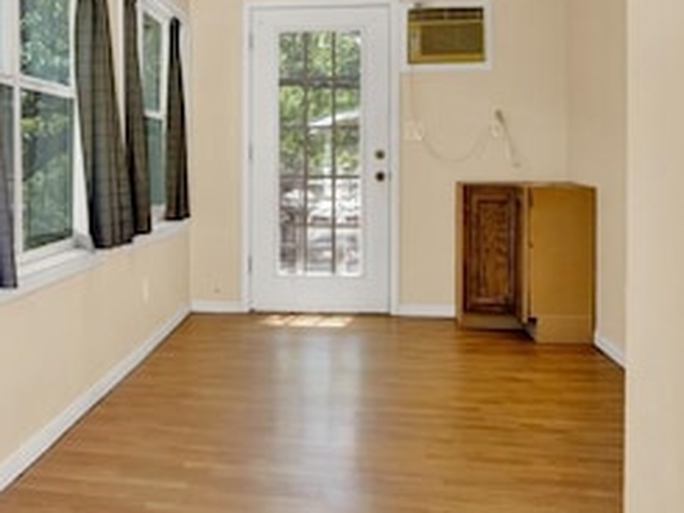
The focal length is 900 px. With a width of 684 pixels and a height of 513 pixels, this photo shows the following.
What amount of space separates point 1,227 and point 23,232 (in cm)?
68

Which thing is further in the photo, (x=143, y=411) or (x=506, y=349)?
(x=506, y=349)

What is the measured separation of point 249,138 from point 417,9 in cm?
141

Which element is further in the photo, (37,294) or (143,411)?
(143,411)

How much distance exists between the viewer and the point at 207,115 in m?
6.18

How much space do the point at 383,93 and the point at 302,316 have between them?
63.2 inches

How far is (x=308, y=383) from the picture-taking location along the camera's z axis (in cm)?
433

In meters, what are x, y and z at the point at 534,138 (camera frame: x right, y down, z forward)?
(1.22, -0.80, 6.25)

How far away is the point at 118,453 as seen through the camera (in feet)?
10.4

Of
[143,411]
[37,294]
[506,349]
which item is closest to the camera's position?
[37,294]

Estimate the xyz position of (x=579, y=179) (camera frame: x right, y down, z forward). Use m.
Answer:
(1.40, -0.49, 5.87)

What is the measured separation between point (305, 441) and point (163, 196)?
2474 millimetres

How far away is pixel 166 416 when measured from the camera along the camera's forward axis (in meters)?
3.66

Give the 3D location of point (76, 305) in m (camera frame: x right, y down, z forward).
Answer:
(-1.08, 0.20, 3.56)

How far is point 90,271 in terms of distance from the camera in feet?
12.4

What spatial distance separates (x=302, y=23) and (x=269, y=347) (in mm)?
2356

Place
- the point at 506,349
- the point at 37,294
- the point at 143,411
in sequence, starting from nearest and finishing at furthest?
the point at 37,294
the point at 143,411
the point at 506,349

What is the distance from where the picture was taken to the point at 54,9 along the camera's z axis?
11.2ft

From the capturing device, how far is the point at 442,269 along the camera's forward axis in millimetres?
6305

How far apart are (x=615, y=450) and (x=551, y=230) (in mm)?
2143

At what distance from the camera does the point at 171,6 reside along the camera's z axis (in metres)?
5.34

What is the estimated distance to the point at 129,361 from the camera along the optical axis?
4.42 meters
